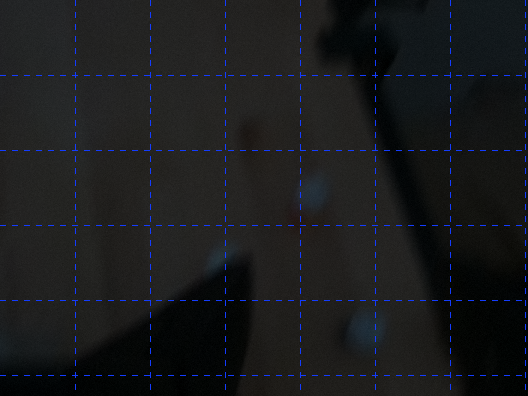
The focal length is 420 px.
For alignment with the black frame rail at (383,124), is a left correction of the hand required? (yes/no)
No.
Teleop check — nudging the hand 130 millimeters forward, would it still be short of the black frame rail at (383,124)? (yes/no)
Yes.
